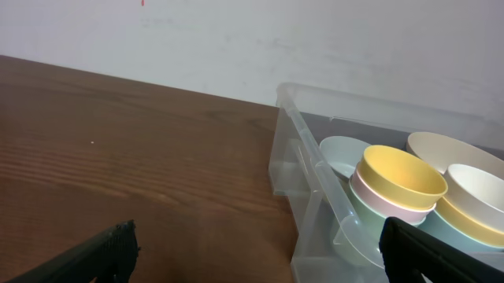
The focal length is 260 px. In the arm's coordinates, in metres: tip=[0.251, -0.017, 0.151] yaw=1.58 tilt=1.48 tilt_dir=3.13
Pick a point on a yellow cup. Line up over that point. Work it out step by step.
Yellow cup: pixel (402, 177)
Where the gripper would land: below the picture
Error right in the picture ~ 0.158 m
Error up in the picture ~ 0.128 m
Picture right, in the arm's axes = (cos(yaw), sin(yaw)) = (cos(1.58), sin(1.58)) = (-0.009, 1.000)
Picture up, in the arm's axes = (-sin(yaw), cos(yaw)) = (-1.000, -0.009)
Move = error right * picture right + error up * picture up = 0.158 * (-0.009, 1.000) + 0.128 * (-1.000, -0.009) = (-0.129, 0.157) m
Target = tip + move = (0.251, -0.017) + (-0.129, 0.157) = (0.122, 0.140) m
Distance to move = sqrt((-0.129)**2 + 0.157**2) = 0.203 m
Lined up to begin with (within 0.02 m)? 0.203 >= 0.02, so no
